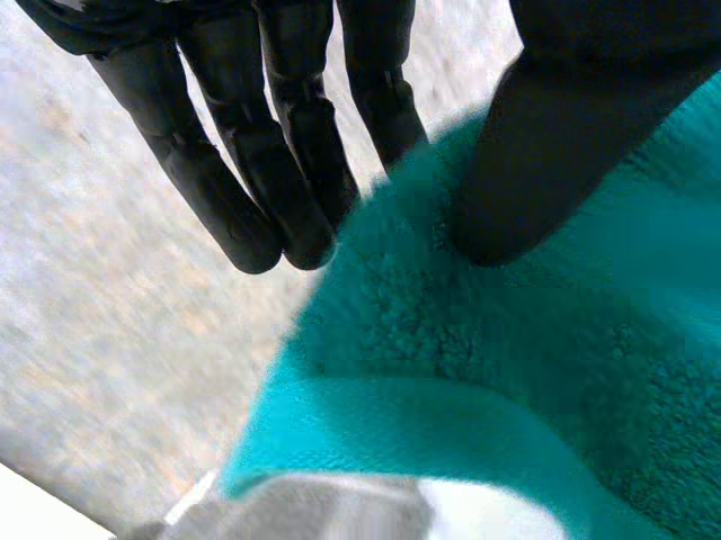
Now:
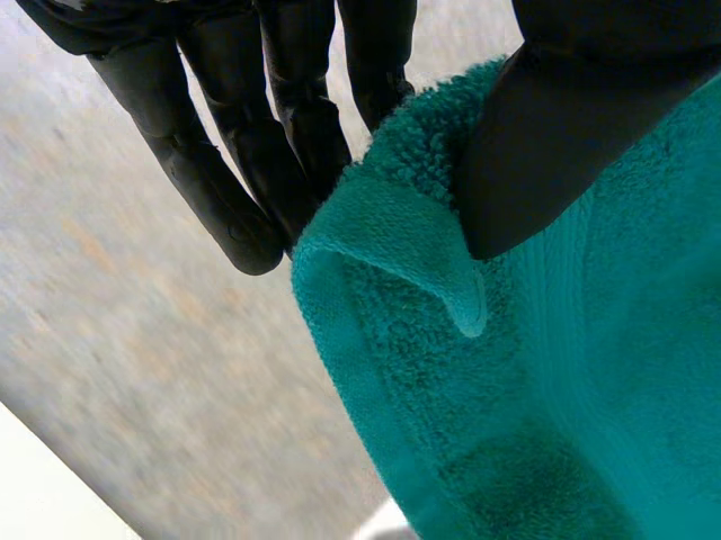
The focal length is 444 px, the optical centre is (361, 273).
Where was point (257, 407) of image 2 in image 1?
[112, 271]
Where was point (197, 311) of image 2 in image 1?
[3, 132]
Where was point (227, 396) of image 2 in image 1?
[66, 255]
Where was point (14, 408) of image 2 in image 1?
out of view
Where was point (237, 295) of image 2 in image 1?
[64, 112]
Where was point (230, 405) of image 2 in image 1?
[72, 268]
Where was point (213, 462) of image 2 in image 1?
[57, 342]
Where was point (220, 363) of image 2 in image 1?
[50, 211]
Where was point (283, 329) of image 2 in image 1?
[140, 164]
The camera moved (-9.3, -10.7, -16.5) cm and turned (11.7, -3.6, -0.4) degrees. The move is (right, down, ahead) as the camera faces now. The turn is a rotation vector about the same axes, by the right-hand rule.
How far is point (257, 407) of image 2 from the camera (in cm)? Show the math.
In image 1: (112, 271)
Lens distortion: small
Without the rotation = (112, 271) rotated by (-11.7, 3.6, 0.4) degrees = (143, 360)
Parallax in x = 143 - 257 = -114 px
Pixels from centre = 143 - 361 = -218 px
Depth = (focal length * move right - pixels from centre * move ahead) / parallax = (444 * (-9.3) - (-218) * (-16.5)) / (-114) = (-4129.2 - 3597) / (-114) = -7726.2 / (-114) = 67.8 cm
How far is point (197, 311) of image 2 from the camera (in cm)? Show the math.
In image 1: (3, 132)
Lens distortion: small
Without the rotation = (3, 132) rotated by (-11.7, 3.6, 0.4) degrees = (61, 229)
Parallax in x = 61 - 197 = -136 px
Pixels from centre = 61 - 361 = -300 px
Depth = (focal length * move right - pixels from centre * move ahead) / parallax = (444 * (-9.3) - (-300) * (-16.5)) / (-136) = (-4129.2 - 4950) / (-136) = -9079.2 / (-136) = 66.8 cm
